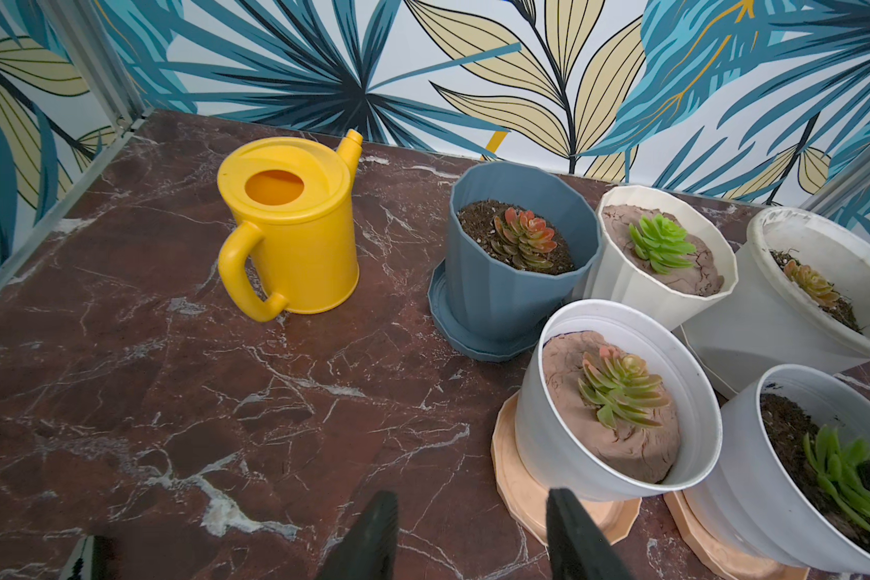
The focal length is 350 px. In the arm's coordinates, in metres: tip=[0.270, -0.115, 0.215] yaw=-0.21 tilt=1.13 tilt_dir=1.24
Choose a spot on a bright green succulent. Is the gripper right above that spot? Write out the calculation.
Bright green succulent: at (838, 475)
Going straight down, the gripper lands at: (401, 553)
Gap right in the image ≈ 0.289 m
Gap up in the image ≈ 0.039 m
Image right, in the arm's axes = (cos(yaw), sin(yaw)) = (cos(-0.21), sin(-0.21)) = (0.978, -0.208)
Image up, in the arm's axes = (-sin(yaw), cos(yaw)) = (0.208, 0.978)
Move = gap right × image right + gap up × image up = 0.289 × (0.978, -0.208) + 0.039 × (0.208, 0.978) = (0.291, -0.022) m
Target = tip + move = (0.270, -0.115) + (0.291, -0.022) = (0.561, -0.137) m
Length of the move = √(0.291² + (-0.022)²) = 0.292 m
Lined up (within 0.02 m)? 0.292 ≥ 0.02, so no
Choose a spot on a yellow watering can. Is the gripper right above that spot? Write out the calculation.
Yellow watering can: at (293, 234)
Going straight down, the gripper lands at: (401, 553)
Gap right in the image ≈ -0.114 m
Gap up in the image ≈ 0.184 m
Image right, in the arm's axes = (cos(yaw), sin(yaw)) = (cos(-0.21), sin(-0.21)) = (0.978, -0.208)
Image up, in the arm's axes = (-sin(yaw), cos(yaw)) = (0.208, 0.978)
Move = gap right × image right + gap up × image up = -0.114 × (0.978, -0.208) + 0.184 × (0.208, 0.978) = (-0.073, 0.204) m
Target = tip + move = (0.270, -0.115) + (-0.073, 0.204) = (0.197, 0.089) m
Length of the move = √((-0.073)² + 0.204²) = 0.217 m
Lined up (within 0.02 m)? 0.217 ≥ 0.02, so no
